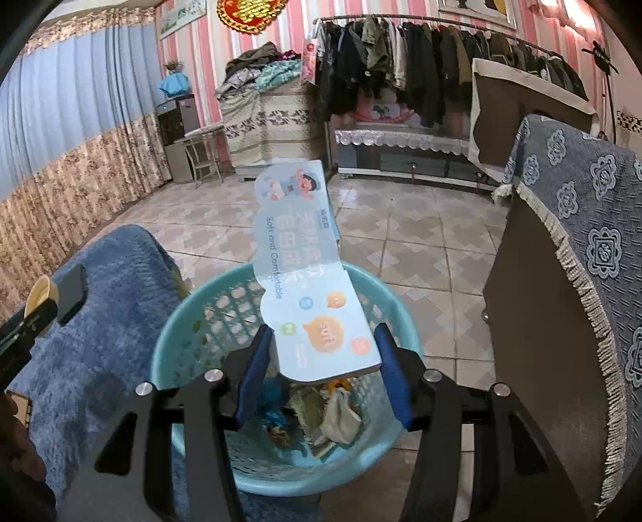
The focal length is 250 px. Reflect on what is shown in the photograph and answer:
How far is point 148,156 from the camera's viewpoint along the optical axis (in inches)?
84.25

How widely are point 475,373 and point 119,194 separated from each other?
3198 mm

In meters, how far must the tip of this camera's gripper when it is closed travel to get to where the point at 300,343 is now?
0.019

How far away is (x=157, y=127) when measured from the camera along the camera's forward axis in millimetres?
2082

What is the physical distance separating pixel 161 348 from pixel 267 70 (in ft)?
6.517

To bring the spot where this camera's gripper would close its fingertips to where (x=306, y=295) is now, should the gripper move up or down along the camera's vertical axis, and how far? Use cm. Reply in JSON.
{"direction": "up", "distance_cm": 1.9}

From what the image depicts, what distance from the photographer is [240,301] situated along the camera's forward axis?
0.971 ft

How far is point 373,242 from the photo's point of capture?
46.31 inches

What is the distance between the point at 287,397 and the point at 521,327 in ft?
1.861

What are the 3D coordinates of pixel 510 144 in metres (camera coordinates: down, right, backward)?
(-0.750, 1.188, -1.081)

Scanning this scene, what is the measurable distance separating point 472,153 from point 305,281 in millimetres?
1633

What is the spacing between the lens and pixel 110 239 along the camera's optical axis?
1.279ft

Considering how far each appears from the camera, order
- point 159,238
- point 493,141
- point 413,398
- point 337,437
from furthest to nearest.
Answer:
1. point 159,238
2. point 493,141
3. point 337,437
4. point 413,398

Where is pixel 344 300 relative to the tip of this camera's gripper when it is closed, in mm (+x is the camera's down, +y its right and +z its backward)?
(-16, 11, -3)

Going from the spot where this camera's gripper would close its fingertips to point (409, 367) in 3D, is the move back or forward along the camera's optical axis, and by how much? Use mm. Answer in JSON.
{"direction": "back", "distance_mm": 47}

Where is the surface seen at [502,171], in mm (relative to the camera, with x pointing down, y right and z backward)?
(-603, 1183, -1223)

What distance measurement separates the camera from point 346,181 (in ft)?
6.006

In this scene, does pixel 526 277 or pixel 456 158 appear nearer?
pixel 526 277

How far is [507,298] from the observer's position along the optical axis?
1.832 feet

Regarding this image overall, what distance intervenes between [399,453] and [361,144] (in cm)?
184.0

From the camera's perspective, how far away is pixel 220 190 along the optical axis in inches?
78.23

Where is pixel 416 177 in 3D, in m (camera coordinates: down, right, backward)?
(-0.646, 0.704, -1.683)

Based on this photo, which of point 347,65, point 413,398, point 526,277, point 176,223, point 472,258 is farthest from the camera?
point 176,223

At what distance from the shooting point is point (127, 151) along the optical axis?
6.094ft

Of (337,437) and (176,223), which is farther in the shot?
(176,223)

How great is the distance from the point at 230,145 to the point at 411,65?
5.177ft

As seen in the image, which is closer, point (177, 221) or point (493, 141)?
point (493, 141)
